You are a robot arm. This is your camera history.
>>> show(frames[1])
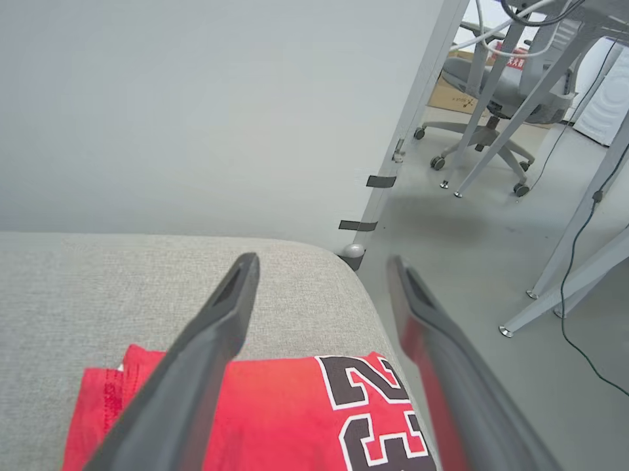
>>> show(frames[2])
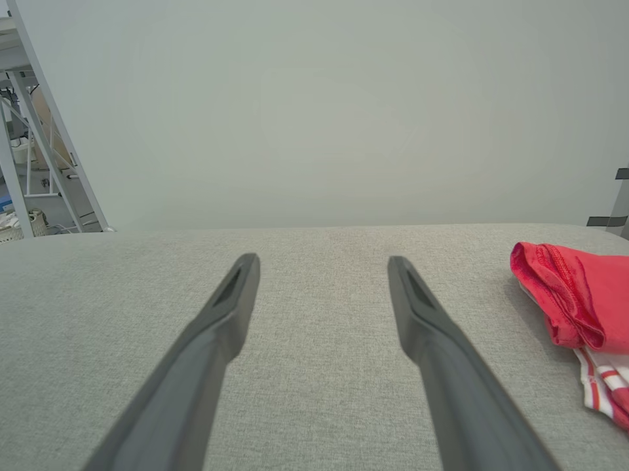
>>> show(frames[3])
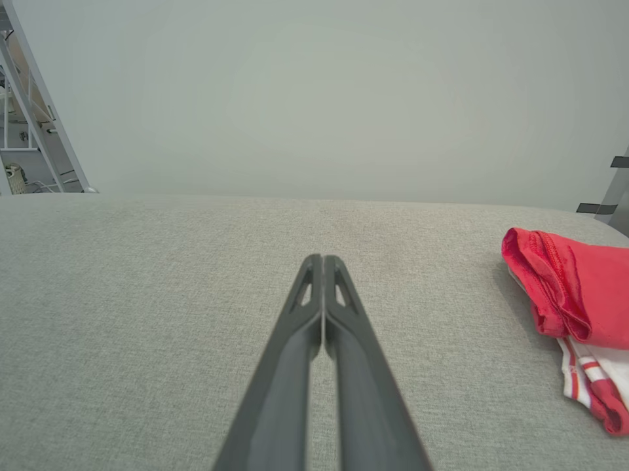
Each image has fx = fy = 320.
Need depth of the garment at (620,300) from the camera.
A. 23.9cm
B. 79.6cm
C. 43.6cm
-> A
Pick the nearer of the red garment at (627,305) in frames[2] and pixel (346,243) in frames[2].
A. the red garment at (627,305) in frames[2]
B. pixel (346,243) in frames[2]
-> A
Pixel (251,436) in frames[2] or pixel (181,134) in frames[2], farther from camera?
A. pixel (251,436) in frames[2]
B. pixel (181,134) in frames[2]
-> B
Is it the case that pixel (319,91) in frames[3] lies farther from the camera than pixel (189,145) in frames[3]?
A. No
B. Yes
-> A
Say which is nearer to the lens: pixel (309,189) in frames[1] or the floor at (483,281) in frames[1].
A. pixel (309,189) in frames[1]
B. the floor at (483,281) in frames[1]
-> A
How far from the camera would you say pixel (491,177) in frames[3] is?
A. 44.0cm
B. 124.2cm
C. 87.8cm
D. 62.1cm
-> D
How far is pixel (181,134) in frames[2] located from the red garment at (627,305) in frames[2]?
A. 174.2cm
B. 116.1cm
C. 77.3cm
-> C
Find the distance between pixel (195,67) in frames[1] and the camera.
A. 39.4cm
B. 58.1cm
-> A
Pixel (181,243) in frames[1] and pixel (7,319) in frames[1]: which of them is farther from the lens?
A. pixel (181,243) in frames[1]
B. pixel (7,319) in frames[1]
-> A
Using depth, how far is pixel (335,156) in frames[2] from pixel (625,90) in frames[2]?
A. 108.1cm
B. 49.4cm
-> B
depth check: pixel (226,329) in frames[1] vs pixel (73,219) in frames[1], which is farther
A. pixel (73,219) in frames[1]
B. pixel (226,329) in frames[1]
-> A
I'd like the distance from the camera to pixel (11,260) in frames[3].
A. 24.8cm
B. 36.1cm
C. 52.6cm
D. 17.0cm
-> B
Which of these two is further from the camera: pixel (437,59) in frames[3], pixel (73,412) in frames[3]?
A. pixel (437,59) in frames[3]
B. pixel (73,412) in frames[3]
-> A
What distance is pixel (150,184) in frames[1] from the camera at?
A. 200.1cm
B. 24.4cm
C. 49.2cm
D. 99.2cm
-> C
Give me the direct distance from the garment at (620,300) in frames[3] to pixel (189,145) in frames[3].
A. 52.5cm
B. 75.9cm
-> B
